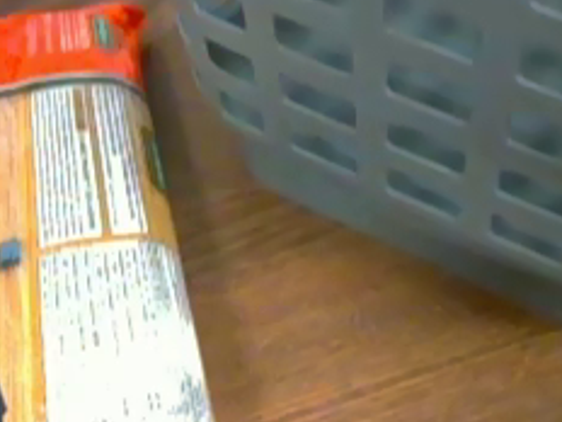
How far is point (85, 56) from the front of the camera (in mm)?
320

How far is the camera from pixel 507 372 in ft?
0.834

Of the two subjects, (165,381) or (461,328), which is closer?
(165,381)

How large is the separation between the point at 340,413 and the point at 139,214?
0.298 feet

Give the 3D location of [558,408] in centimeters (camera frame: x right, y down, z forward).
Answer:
(8.8, 6.3, 24.5)

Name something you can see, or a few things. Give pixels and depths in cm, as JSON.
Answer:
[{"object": "orange pasta box", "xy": [47, 289], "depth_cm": 25.2}]

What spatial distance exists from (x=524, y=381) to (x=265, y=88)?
0.408 feet

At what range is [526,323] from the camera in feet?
0.868

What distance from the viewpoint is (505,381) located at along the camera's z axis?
0.826ft

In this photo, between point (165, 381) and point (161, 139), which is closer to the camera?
point (165, 381)

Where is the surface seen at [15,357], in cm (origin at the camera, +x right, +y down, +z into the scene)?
(-7.1, 3.9, 23.9)

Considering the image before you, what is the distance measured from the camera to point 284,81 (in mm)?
242

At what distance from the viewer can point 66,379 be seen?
0.232m

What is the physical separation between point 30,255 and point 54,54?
0.096m

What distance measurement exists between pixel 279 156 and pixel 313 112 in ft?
0.132

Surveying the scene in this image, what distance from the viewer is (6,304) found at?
0.251m

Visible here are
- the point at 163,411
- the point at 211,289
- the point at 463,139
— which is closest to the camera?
the point at 463,139

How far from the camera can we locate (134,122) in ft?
0.997
